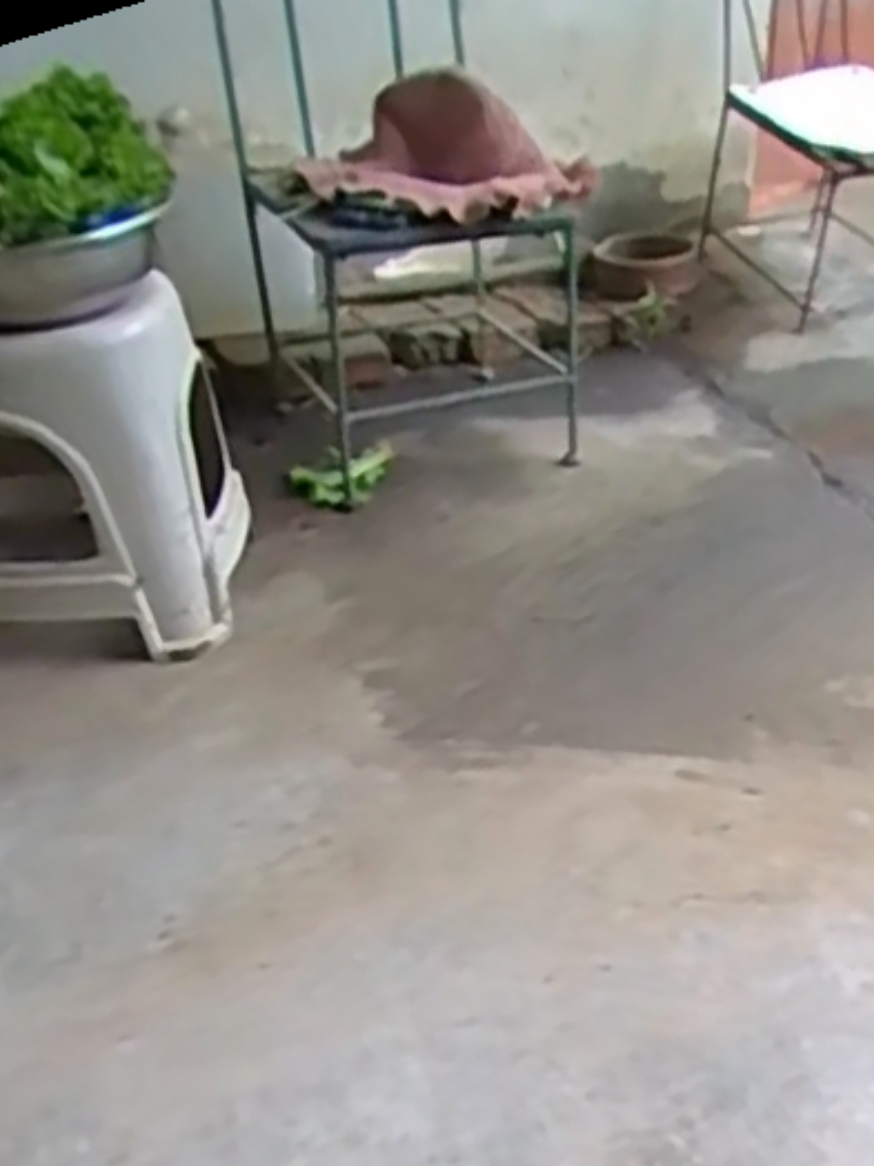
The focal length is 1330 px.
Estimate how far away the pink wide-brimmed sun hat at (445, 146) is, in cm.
150.0
